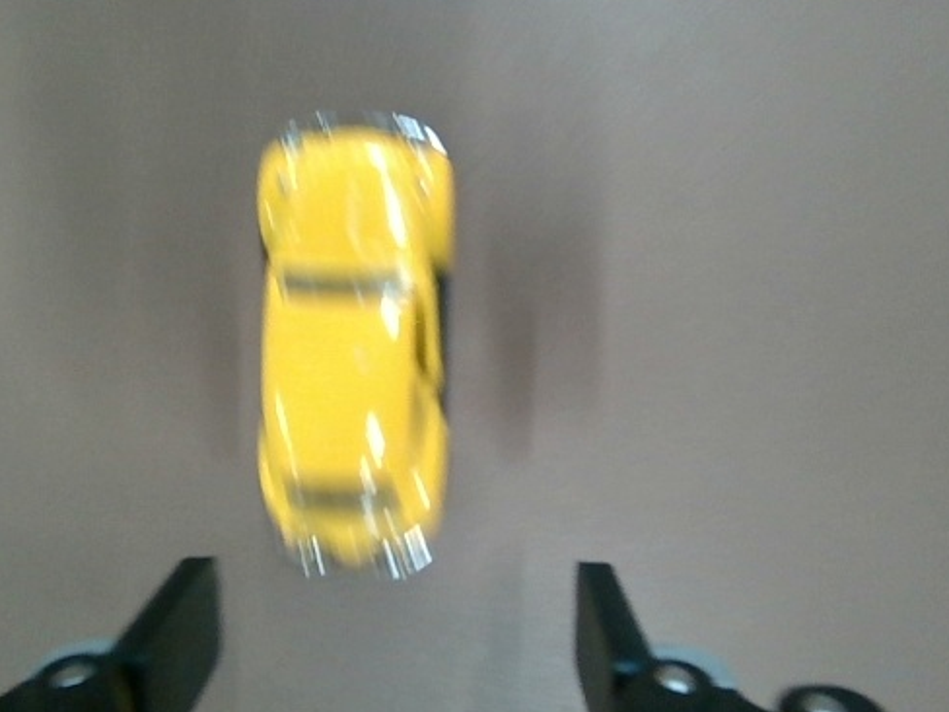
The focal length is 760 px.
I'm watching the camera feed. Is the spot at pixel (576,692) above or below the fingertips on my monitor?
below

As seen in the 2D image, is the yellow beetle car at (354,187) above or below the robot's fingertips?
above

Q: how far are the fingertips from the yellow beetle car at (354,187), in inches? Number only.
3.4

